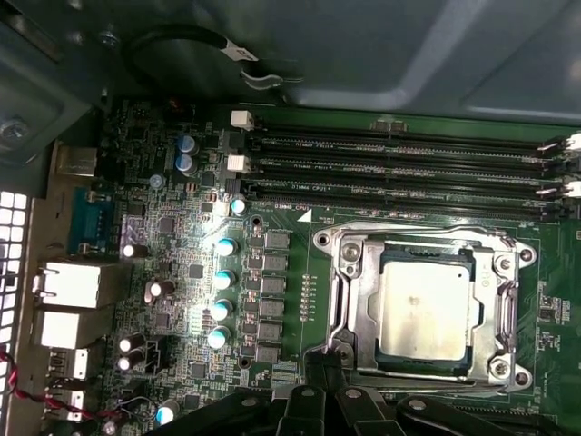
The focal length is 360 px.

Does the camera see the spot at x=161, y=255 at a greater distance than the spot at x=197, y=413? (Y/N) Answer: Y
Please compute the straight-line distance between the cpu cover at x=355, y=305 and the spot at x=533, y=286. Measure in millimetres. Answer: About 84 millimeters
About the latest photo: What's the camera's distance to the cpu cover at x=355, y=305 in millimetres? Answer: About 161 millimeters
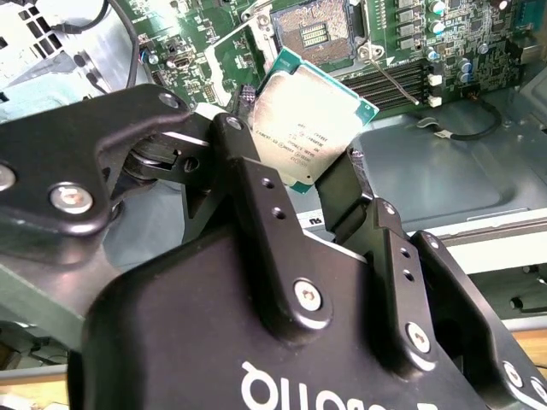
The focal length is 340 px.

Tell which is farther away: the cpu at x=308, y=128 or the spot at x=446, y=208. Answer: The spot at x=446, y=208
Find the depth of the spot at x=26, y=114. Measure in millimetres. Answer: About 233 millimeters
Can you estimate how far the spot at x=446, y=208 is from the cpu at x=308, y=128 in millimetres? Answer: About 139 millimeters
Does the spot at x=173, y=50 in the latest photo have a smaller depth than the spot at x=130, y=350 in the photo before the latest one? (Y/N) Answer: N
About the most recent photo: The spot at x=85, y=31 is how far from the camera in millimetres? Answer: About 283 millimeters
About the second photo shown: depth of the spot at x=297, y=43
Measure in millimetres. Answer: About 271 millimeters
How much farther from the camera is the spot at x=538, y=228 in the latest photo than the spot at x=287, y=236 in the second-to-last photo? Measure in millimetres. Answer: 36 millimeters
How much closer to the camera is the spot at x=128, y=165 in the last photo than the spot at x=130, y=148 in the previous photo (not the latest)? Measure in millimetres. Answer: 73 millimeters
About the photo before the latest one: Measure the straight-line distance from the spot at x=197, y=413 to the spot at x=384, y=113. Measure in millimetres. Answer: About 147 millimeters
